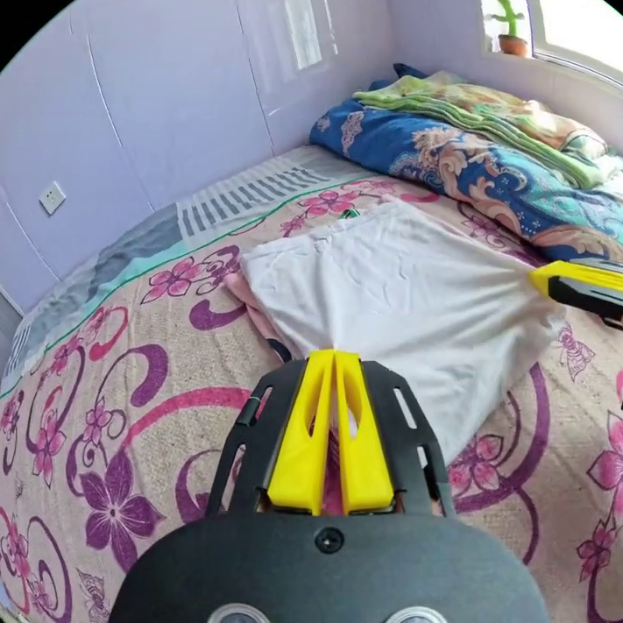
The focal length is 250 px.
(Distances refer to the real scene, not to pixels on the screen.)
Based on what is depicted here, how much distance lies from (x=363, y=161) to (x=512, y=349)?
0.662 meters

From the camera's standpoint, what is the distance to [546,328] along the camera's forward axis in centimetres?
19.3

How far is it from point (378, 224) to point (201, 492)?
42.7 centimetres

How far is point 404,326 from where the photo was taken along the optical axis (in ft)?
0.778

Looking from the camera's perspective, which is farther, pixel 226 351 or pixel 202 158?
pixel 202 158

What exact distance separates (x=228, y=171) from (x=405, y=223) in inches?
34.55

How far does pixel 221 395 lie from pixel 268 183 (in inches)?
27.33

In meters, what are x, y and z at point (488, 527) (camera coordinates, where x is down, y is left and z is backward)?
(0.160, -0.134, -0.106)

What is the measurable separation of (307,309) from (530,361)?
0.829 ft

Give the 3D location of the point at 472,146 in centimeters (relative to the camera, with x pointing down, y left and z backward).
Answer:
(-34.5, -30.5, -36.9)

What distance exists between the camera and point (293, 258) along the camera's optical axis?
35.5 cm

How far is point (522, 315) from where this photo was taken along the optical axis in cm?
21.4

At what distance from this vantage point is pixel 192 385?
0.254m

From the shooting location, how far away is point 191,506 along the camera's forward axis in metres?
0.163

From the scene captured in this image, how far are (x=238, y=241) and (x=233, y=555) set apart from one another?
0.495 m

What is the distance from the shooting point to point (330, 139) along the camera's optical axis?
2.571ft

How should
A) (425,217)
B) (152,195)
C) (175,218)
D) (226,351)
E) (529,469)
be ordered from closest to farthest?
1. (529,469)
2. (226,351)
3. (425,217)
4. (175,218)
5. (152,195)

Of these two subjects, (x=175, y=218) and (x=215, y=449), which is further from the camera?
(x=175, y=218)

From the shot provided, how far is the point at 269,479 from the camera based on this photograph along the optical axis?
60mm

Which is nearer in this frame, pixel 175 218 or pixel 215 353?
pixel 215 353

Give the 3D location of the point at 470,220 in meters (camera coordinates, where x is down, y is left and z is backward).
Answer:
(-0.172, -0.274, -0.368)

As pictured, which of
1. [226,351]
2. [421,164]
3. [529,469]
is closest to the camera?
[529,469]

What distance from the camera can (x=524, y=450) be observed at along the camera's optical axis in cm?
13.8
